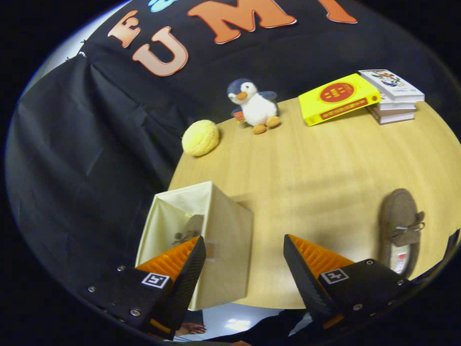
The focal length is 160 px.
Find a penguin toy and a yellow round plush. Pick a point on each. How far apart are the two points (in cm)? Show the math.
Penguin toy: pixel (253, 105), depth ≈ 49.8 cm
Yellow round plush: pixel (199, 137), depth ≈ 57.4 cm
Offset in the image plane ≈ 22.0 cm
Depth offset = 57.4 − 49.8 = 7.6 cm
Distance = √(offset in the image plane² + depth offset²) = √(22.0² + 7.6²) = 23.3 cm
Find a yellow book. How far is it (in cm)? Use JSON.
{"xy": [338, 98], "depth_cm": 37.3}
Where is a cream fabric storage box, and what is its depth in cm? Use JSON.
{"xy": [220, 236], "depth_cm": 24.0}
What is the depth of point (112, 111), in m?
0.736
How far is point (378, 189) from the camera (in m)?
0.252
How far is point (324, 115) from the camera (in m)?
0.406
